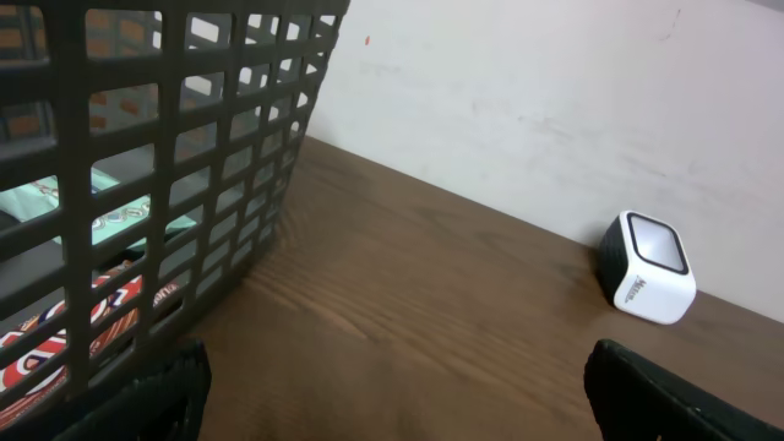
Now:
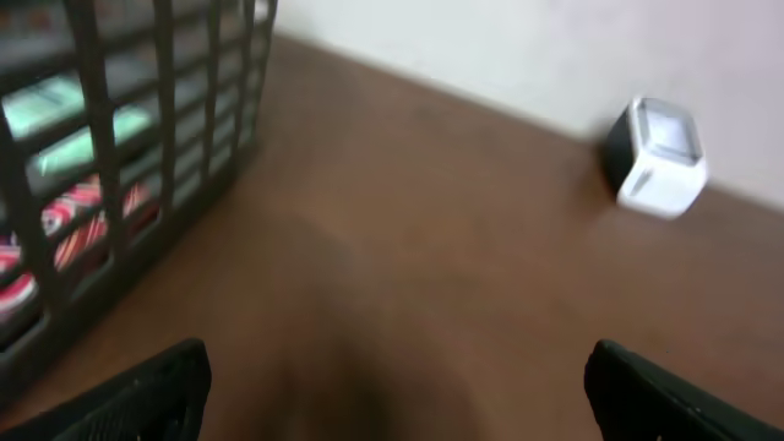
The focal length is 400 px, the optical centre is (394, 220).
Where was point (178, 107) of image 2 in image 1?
[217, 212]
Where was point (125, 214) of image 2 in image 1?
[154, 306]
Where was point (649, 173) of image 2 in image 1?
[642, 280]
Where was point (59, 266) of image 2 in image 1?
[92, 354]
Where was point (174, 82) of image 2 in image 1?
[219, 193]
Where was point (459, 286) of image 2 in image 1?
[459, 388]
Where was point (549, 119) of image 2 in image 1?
[545, 223]
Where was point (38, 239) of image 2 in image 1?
[84, 330]
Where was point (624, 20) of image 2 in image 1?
[609, 141]
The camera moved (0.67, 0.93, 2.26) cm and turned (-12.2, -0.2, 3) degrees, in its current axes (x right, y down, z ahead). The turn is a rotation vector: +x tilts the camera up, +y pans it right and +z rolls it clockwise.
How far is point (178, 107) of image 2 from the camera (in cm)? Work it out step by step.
Same point in image 1: (217, 212)
Lens distortion: small
Without the rotation = (217, 212) rotated by (12.2, 0.2, -3) degrees = (212, 135)
Shift in x = 212 − 178 = 34 px
Pixels from centre = 212 − 394 = -182 px
Depth = (focal length × move right − pixels from centre × move ahead) ÷ shift = (400 × 0.67 − (-182) × 2.26) ÷ 34 = (268 − (-411.32)) ÷ 34 = 679.32 ÷ 34 = 20.0 cm
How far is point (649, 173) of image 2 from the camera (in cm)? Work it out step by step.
Same point in image 1: (642, 280)
Lens distortion: small
Without the rotation = (642, 280) rotated by (12.2, 0.2, -3) degrees = (643, 181)
Shift in y = 181 − 173 = 8 px, too small to triangulate
Depth by eye ≈ 43.5 cm
